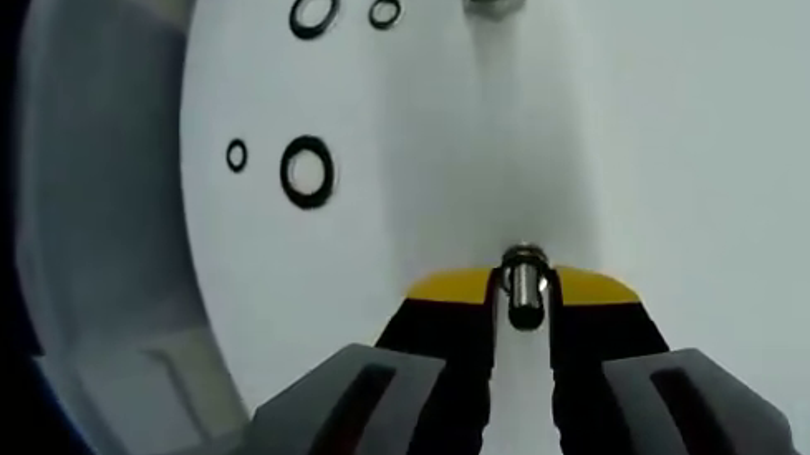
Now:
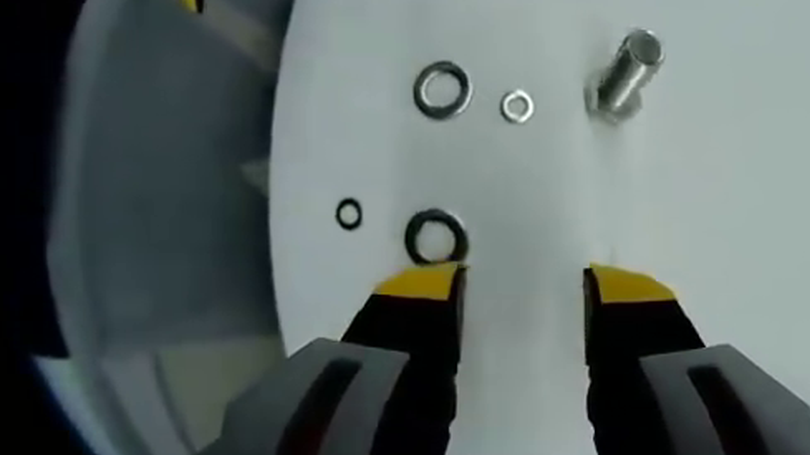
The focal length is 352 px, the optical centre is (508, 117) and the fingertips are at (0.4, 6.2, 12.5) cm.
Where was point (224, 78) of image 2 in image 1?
[153, 53]
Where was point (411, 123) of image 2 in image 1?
[287, 48]
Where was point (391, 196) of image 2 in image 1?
[273, 128]
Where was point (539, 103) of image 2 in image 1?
[409, 4]
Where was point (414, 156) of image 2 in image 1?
[291, 81]
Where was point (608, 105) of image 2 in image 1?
out of view
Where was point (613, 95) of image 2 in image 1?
out of view
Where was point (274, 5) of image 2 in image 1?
out of view
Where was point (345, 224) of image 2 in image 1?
[234, 167]
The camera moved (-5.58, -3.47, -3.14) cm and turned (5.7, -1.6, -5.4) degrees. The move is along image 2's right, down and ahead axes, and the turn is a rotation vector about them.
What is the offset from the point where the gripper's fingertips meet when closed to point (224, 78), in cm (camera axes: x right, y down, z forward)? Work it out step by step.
Match in image 1: (153, 53)
Lens distortion: too large to triangulate
Depth ≈ 18.3 cm
Right of the camera ≈ -19.6 cm
Down from the camera ≈ -2.7 cm
Offset = (right, down, depth) − fingertips = (-19.6, -2.7, 18.3) − (0.4, 6.2, 12.5) = (-20.0, -8.9, 5.8) cm
Would closing now pinch that exact spot? no
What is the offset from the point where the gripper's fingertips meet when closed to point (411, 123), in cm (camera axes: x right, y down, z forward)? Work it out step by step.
Match in image 1: (287, 48)
Lens distortion: too large to triangulate
Depth ≈ 19.9 cm
Right of the camera = (x − centre x) × depth ÷ focal length = (411 − 508) × 19.9 ÷ 352 = -5.5 cm
Down from the camera = (y − centre y) × depth ÷ focal length = (123 − 117) × 19.9 ÷ 352 = 0.3 cm
Offset = (right, down, depth) − fingertips = (-5.5, 0.3, 19.9) − (0.4, 6.2, 12.5) = (-5.9, -5.9, 7.4) cm
Would closing now pinch that exact spot? no
